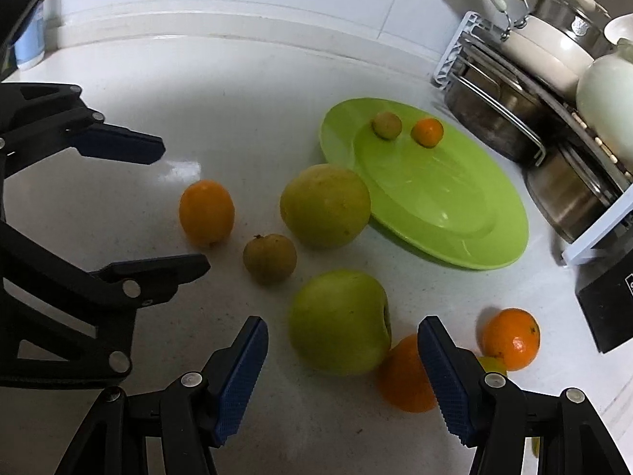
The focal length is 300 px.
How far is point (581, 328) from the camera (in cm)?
22.9
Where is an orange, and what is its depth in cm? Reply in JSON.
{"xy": [205, 210], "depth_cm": 14.3}
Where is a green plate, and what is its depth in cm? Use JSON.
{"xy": [447, 199], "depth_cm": 26.0}
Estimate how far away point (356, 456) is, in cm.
11.8
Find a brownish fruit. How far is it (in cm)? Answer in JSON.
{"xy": [270, 258], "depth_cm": 14.6}
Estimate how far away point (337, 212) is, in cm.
15.7
